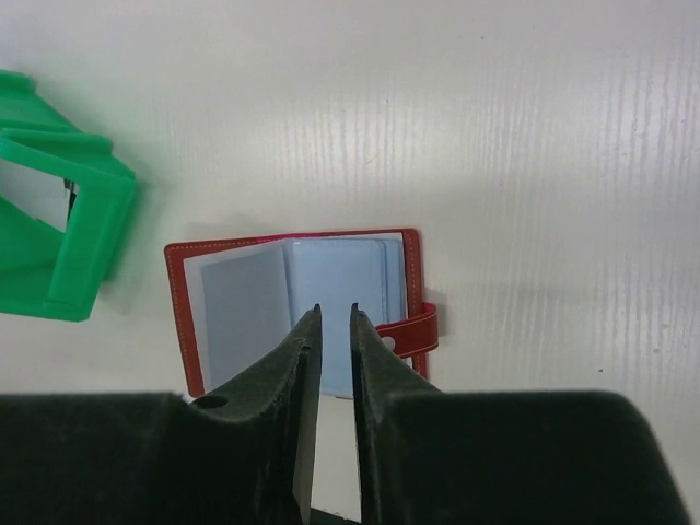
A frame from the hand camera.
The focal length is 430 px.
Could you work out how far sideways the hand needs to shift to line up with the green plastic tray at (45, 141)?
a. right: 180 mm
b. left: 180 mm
b
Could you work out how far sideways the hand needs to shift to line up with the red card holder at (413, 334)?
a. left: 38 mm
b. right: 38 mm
b
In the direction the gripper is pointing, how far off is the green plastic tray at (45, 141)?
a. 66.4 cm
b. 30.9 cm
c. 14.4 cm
c
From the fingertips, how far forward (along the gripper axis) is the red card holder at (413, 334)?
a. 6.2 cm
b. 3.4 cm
b
